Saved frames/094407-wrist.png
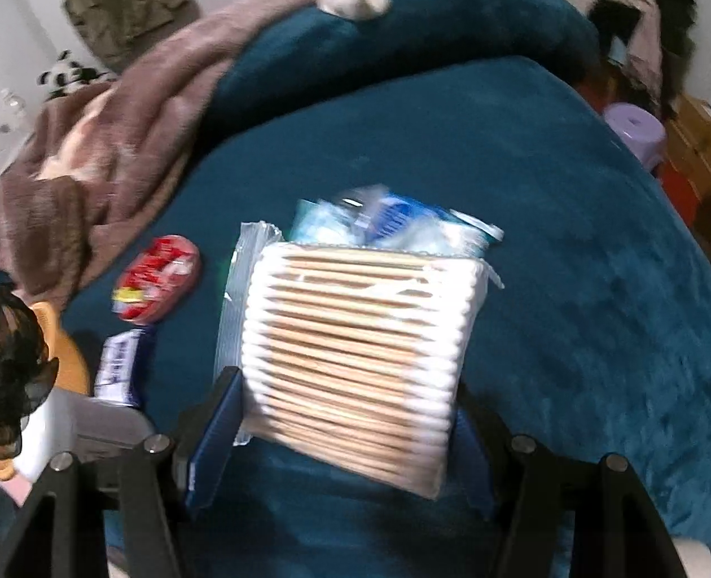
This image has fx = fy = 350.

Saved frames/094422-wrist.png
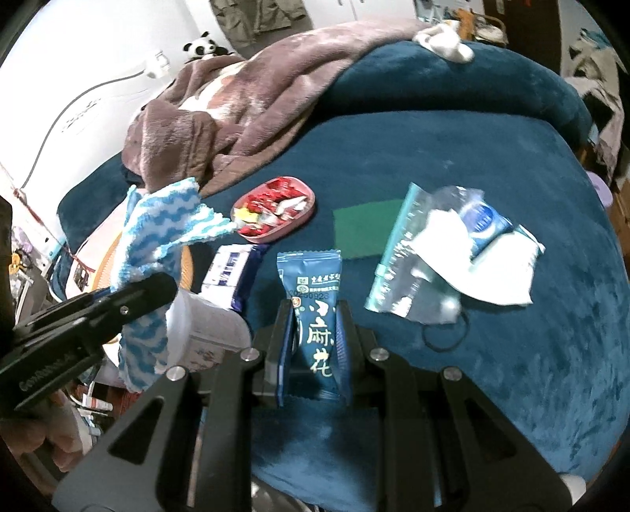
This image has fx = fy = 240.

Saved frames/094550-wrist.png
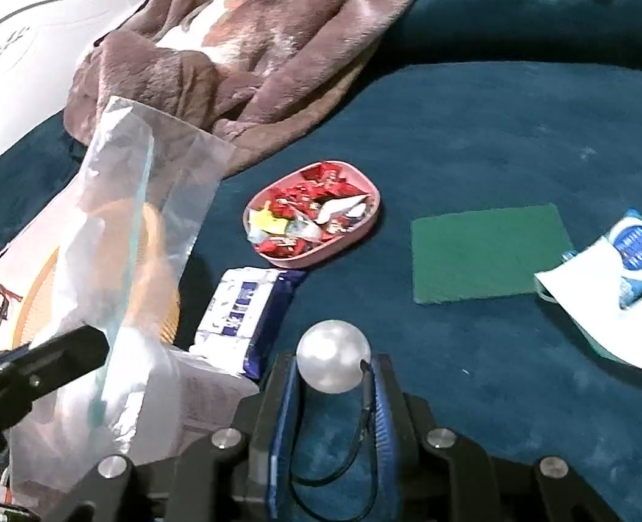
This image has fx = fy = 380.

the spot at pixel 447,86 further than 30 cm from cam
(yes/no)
Yes.

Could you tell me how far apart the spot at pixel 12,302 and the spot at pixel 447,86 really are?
~91.1 cm.

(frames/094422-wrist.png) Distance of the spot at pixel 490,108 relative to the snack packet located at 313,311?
~69.3 cm.

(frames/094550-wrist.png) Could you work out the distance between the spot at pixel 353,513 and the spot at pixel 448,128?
~43.3 cm.

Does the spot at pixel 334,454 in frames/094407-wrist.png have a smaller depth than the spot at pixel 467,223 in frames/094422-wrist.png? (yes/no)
Yes.

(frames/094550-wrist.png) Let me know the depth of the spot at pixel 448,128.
~43.7 cm.

